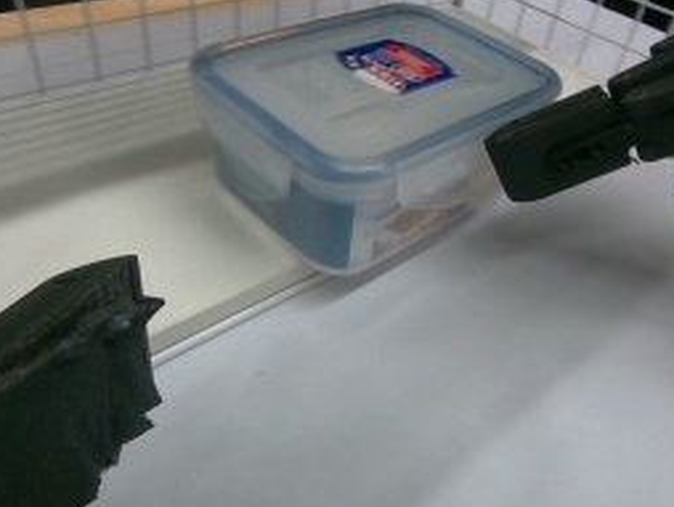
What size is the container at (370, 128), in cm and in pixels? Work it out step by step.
Physical span ~ 13.1 cm
Opposite edges: (221, 175), (558, 90)
Span in the image = sqrt((558 - 221)**2 + (175 - 90)**2) = 348 px
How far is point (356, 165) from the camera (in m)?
0.170
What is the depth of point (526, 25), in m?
0.426
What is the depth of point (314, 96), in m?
0.195
